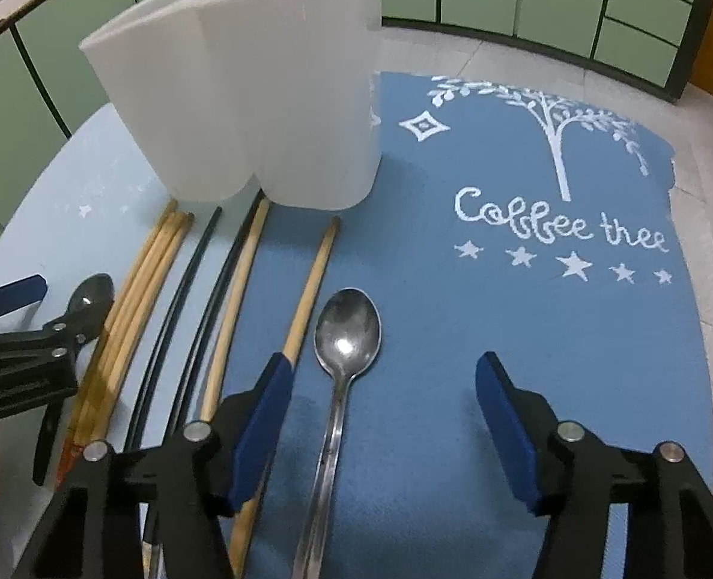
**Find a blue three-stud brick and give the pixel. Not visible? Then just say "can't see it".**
can't see it

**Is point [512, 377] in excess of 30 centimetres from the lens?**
nope

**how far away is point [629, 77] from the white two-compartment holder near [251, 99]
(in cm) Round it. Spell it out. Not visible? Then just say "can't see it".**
one hundred seventy-six centimetres

